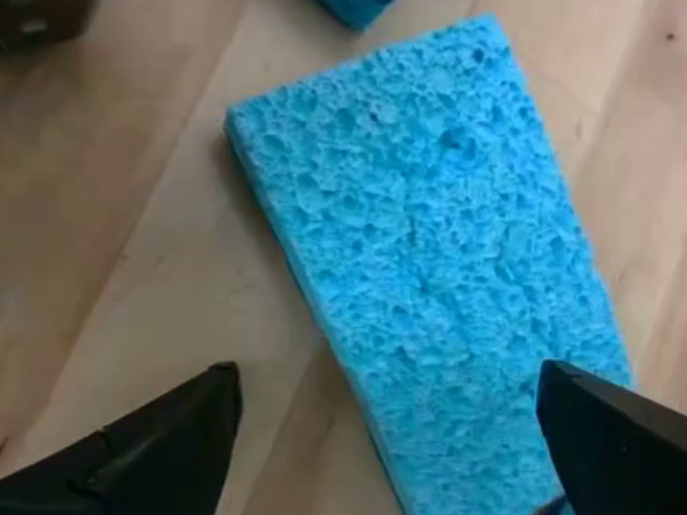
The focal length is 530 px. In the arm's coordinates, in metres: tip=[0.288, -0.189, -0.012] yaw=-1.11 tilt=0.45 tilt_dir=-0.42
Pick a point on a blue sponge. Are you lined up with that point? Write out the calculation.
Blue sponge: pixel (436, 286)
Spot straight below the gripper: (391, 382)
Error right in the picture: about 0.005 m
Error up in the picture: about 0.021 m
Picture right, in the arm's axes = (cos(yaw), sin(yaw)) = (cos(-1.11), sin(-1.11)) = (0.445, -0.896)
Picture up, in the arm's axes = (-sin(yaw), cos(yaw)) = (0.896, 0.445)
Move = error right * picture right + error up * picture up = 0.005 * (0.445, -0.896) + 0.021 * (0.896, 0.445) = (0.021, 0.005) m
Goal = tip + move = (0.288, -0.189) + (0.021, 0.005) = (0.309, -0.184) m
Distance to move = sqrt(0.021^2 + 0.005^2) = 0.022 m
Lined up (within 0.02 m)? 0.022 >= 0.02, so no
